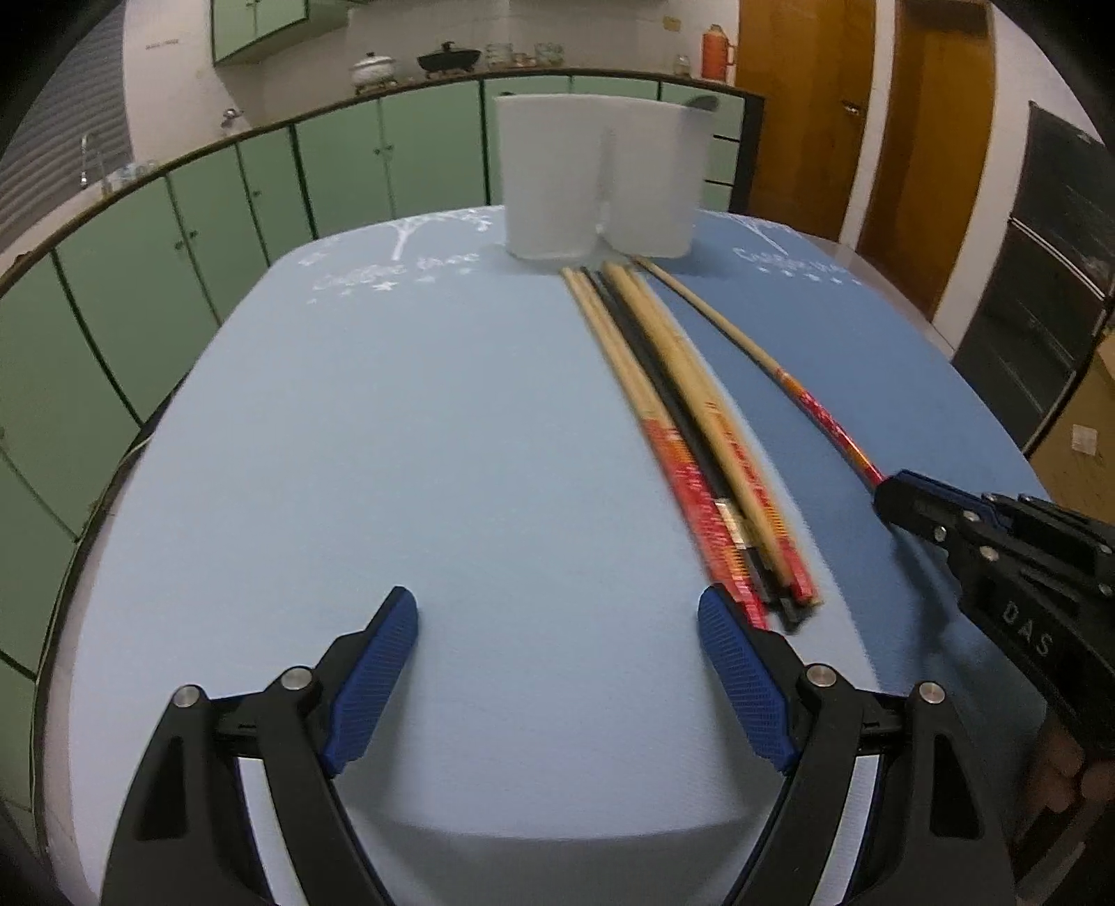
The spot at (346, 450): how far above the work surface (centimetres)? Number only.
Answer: 0.0
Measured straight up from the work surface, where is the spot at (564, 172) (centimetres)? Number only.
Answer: 6.5
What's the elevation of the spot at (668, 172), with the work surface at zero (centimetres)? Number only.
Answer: 6.9
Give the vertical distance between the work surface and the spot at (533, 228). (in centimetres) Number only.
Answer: 2.3
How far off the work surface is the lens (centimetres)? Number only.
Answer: 11.9
